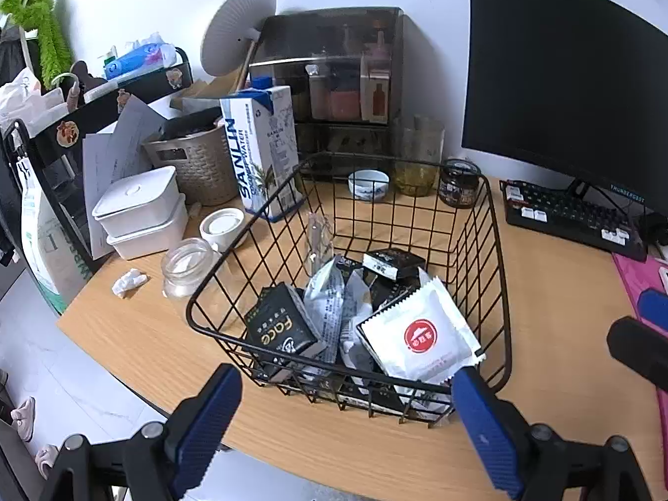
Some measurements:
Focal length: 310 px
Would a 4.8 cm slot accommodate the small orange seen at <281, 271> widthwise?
I can't tell, because I don't see any small orange.

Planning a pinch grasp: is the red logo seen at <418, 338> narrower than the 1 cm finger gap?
no

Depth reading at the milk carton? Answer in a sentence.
The distance from the camera to the milk carton is 37.1 cm.

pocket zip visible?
no

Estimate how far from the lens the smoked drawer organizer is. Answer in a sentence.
Seen from the camera, the smoked drawer organizer lies at a depth of 40.1 cm.

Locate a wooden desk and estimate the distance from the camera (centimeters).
<557, 293>, 33.5 cm

